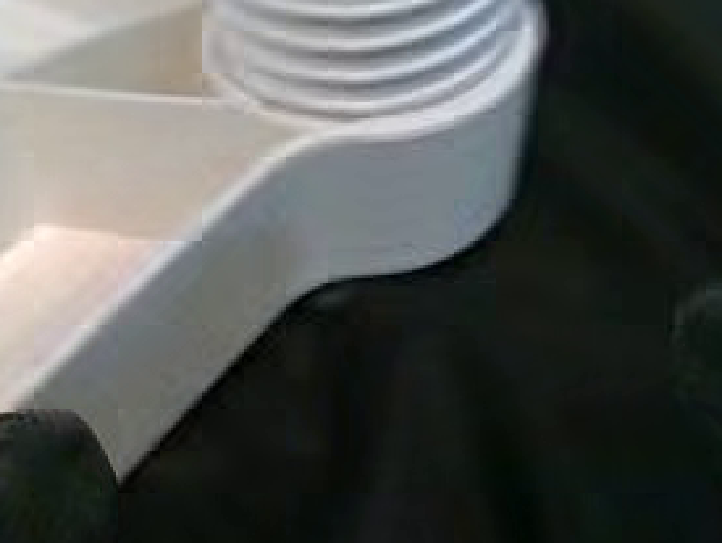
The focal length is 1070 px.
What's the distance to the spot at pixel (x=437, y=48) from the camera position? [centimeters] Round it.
16
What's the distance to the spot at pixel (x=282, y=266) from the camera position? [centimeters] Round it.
17
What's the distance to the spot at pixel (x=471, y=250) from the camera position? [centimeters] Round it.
19
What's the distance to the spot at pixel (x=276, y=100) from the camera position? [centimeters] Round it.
17
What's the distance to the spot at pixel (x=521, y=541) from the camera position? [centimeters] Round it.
15
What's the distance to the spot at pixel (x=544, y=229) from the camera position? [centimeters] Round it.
20
